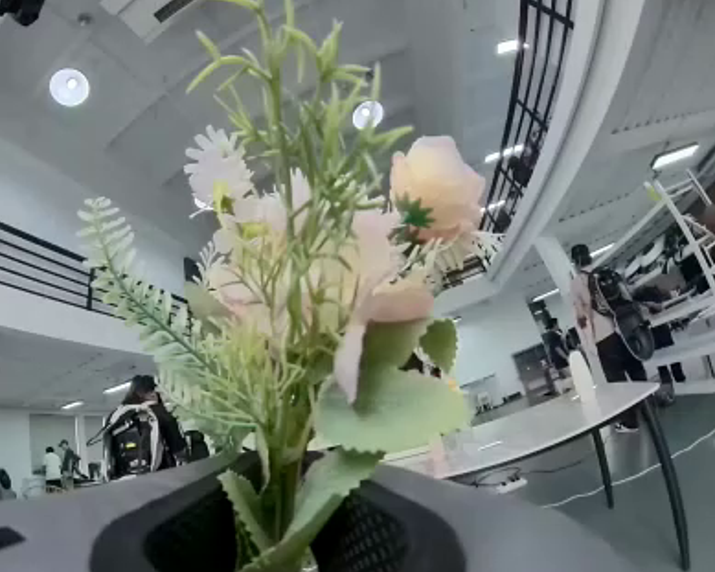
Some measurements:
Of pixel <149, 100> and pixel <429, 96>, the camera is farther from pixel <429, 96>.
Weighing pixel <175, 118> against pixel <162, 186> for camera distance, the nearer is pixel <175, 118>.
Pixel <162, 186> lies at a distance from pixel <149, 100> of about 1.9 m.
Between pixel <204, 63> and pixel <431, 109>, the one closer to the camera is pixel <204, 63>.
